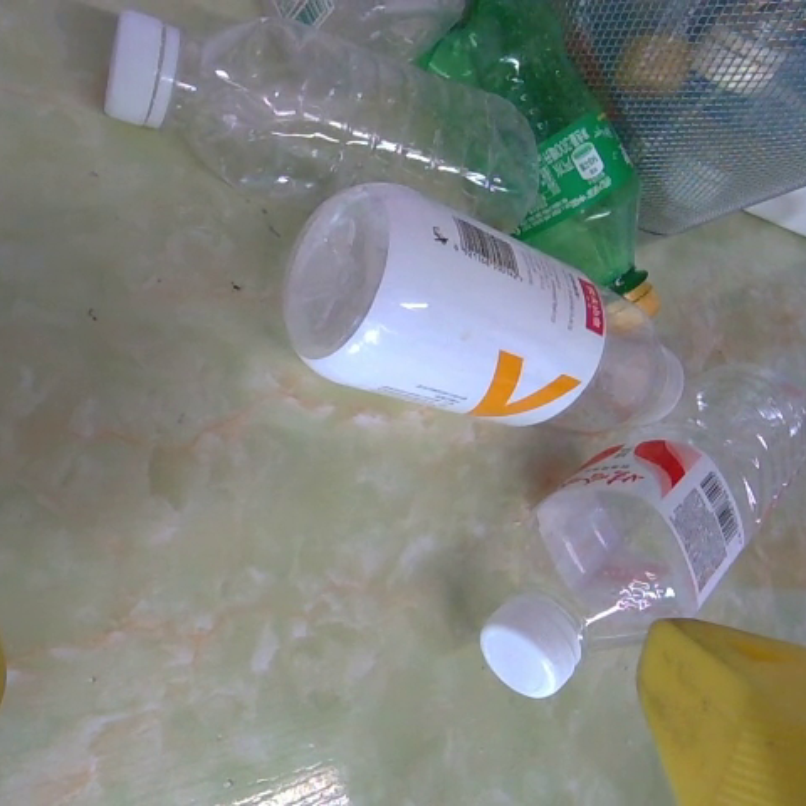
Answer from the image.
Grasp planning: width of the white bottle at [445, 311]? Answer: about 0.061 meters
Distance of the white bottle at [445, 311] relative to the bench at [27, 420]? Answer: about 0.126 meters
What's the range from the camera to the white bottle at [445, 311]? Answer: about 0.197 meters
